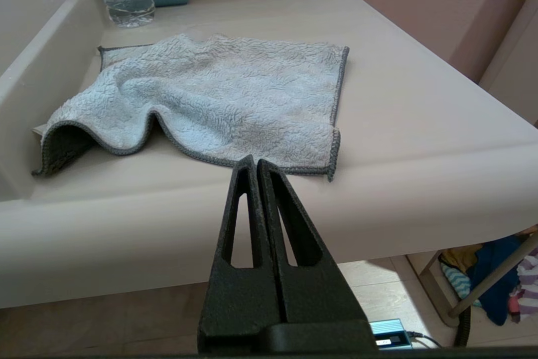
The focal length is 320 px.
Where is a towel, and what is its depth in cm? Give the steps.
Pixel: (230, 116)
Endpoints: (64, 103), (336, 109)
Size in the image = √((336 - 64)² + (109 - 103)²) = 272 px
Real size ≈ 21.3 cm
Depth = focal length × real size / size in the image = 320 × 21.3 / 272 = 25.1 cm
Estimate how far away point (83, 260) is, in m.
0.204
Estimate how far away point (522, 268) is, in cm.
85.0
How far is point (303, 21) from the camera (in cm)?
41.4
